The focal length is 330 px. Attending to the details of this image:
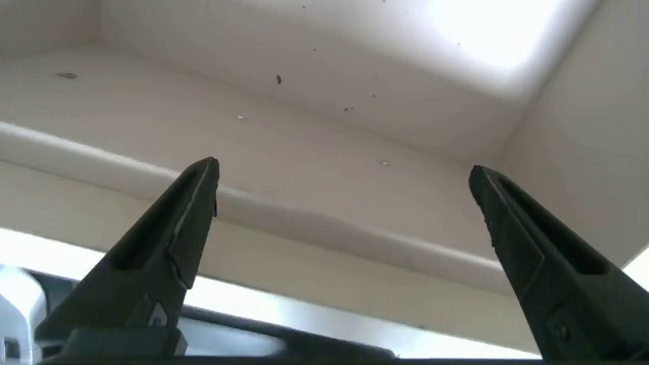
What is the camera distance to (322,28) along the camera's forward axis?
0.810 feet

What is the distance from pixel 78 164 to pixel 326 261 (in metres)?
0.126

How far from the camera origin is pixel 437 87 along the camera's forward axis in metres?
0.266

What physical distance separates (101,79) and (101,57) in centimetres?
4.0

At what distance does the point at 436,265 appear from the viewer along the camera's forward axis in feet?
0.592

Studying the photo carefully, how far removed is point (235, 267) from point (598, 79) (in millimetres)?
232

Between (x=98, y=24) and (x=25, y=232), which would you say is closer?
(x=25, y=232)

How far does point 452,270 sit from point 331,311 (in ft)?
0.249

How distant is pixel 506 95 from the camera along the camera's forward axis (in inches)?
10.43

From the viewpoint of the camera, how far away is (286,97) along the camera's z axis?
272 mm

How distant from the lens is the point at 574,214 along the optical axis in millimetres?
191

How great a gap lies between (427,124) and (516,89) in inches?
2.84

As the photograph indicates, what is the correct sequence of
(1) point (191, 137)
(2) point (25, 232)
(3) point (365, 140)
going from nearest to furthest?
(2) point (25, 232), (1) point (191, 137), (3) point (365, 140)

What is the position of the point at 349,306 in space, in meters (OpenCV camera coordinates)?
(0.012, 0.057, 0.150)

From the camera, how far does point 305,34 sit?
249mm

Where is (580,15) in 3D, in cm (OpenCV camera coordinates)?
(17.3, -11.1, 22.1)

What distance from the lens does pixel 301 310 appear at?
0.484ft

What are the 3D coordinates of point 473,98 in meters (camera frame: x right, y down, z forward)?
(0.122, -0.066, 0.268)

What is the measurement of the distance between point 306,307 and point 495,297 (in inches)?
4.33

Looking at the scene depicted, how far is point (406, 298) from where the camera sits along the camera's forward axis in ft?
0.540

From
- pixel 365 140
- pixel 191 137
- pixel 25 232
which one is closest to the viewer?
pixel 25 232

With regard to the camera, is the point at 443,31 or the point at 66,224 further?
the point at 443,31
